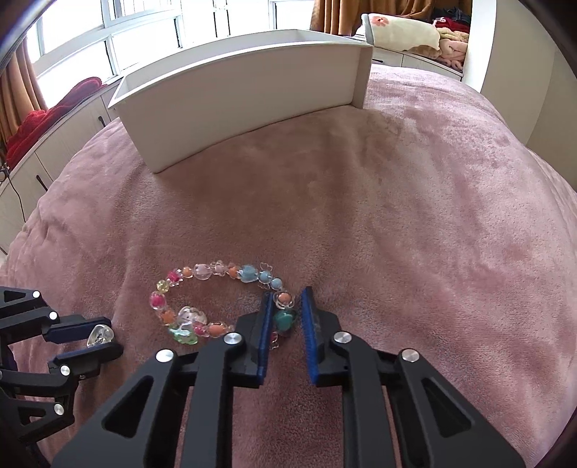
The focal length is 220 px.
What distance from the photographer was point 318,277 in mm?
125

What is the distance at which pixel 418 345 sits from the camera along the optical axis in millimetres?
94

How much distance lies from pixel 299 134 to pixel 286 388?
21.7 centimetres

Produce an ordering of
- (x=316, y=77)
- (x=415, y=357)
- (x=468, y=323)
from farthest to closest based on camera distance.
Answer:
(x=316, y=77)
(x=468, y=323)
(x=415, y=357)

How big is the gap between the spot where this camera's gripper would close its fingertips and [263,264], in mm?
27

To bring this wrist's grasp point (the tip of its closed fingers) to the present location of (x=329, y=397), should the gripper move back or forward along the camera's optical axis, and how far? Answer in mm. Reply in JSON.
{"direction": "back", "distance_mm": 41}

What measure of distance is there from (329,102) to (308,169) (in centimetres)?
14.1

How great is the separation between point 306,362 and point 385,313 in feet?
0.164

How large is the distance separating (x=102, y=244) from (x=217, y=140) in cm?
15.7

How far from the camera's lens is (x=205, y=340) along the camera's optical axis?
111mm

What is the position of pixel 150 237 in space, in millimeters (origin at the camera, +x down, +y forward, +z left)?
(-1, 147, 106)

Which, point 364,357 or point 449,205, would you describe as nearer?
point 364,357

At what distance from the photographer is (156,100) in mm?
137

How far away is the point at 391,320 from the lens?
106mm

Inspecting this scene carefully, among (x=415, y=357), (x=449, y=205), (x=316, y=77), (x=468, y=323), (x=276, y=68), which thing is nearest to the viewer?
(x=415, y=357)

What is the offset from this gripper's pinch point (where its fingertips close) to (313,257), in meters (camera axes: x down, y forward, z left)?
(-0.025, 0.003, -0.014)

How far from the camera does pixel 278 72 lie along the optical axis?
6.91 inches

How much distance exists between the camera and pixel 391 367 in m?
0.065

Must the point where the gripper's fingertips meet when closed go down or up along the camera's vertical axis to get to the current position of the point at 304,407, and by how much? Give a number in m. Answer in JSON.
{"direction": "down", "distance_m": 0.048}

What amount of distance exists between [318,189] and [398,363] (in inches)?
5.10

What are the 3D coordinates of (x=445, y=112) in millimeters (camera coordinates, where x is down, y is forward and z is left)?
(-162, 195, -202)

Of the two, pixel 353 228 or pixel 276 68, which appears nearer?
pixel 353 228

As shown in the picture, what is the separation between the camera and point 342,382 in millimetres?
65

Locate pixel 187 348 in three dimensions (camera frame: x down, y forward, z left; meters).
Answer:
(0.064, 0.109, 0.059)

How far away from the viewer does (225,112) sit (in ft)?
0.621

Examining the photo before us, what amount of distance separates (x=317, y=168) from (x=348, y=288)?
0.103 metres
